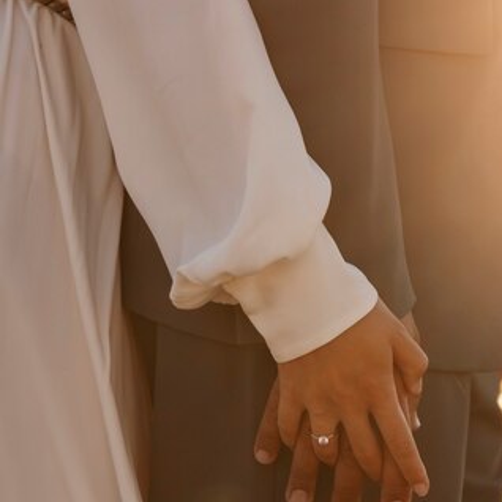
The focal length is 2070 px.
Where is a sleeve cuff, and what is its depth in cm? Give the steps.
Pixel: (303, 299)
Opposite edges: (215, 299), (368, 281)
Apparent span = √((368 − 215)² + (299 − 281)²) = 154 px
True span ≈ 10.5 cm
Distance = focal length × true span ÷ apparent span = 2070 × 10.5 ÷ 154 = 141.1 cm
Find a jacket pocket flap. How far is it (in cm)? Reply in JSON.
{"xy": [434, 8], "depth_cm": 149.9}
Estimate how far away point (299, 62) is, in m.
1.44
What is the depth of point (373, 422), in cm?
145.3
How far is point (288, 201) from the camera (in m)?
1.38
